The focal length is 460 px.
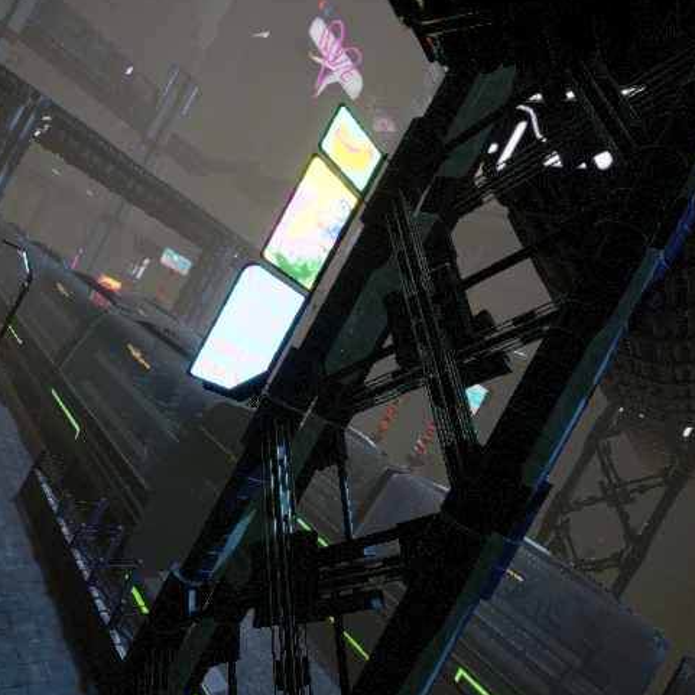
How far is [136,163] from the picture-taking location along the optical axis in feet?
94.7

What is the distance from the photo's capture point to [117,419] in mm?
12766

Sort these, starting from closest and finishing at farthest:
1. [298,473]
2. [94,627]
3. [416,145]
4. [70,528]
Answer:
[416,145], [298,473], [94,627], [70,528]

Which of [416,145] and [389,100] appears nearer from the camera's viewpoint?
[416,145]

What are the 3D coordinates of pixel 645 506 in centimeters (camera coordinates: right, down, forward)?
(1624, 875, 2490)

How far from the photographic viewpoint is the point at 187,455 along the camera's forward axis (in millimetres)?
10664

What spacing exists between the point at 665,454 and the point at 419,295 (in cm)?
1984

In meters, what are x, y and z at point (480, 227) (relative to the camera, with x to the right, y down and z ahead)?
(11.08, -9.89, 39.91)

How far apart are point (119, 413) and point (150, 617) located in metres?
10.3

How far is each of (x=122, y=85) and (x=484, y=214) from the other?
125ft

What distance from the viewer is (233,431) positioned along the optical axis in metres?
11.4

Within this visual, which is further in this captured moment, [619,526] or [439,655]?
[619,526]

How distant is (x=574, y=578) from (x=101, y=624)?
10951mm

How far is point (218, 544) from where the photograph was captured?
5.30 m

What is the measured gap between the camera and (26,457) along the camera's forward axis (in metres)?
13.6

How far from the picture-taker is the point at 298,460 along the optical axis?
5896 mm

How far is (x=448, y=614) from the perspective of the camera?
3796 mm

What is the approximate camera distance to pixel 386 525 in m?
15.5

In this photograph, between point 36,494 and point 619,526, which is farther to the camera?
point 619,526

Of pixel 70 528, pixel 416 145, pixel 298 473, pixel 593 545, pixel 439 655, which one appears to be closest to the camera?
pixel 439 655

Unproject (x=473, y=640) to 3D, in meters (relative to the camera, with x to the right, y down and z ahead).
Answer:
(3.86, 9.07, 13.63)

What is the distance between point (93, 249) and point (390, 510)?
1854 inches

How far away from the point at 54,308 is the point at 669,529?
3148 centimetres
